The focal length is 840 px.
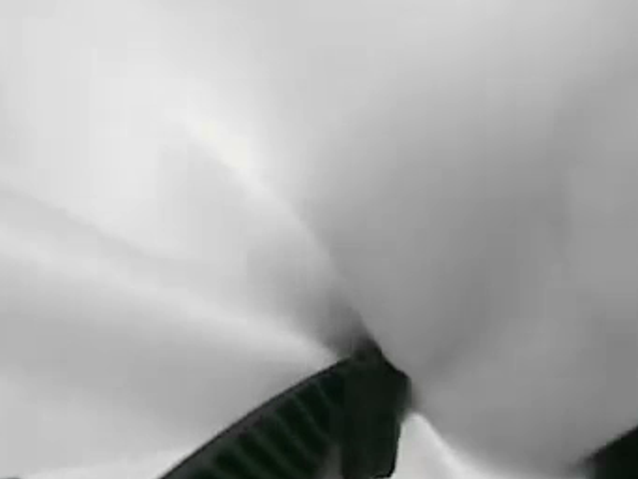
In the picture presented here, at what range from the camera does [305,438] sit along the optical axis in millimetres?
107

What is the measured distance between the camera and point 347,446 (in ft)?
0.374

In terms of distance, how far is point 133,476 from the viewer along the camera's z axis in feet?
0.495

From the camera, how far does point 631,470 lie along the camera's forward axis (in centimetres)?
9.5

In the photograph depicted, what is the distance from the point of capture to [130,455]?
149 mm
